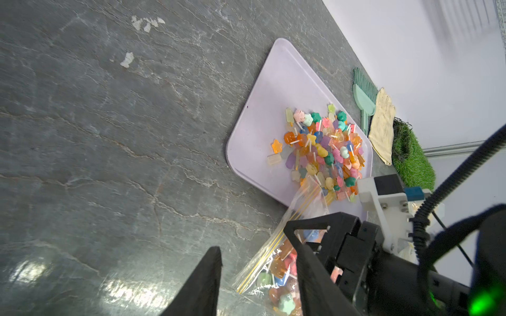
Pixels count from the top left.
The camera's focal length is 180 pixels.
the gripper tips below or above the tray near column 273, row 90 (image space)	below
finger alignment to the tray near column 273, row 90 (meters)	0.033 to the right and 0.043 up
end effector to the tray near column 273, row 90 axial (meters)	0.266
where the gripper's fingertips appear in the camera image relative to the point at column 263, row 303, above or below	above
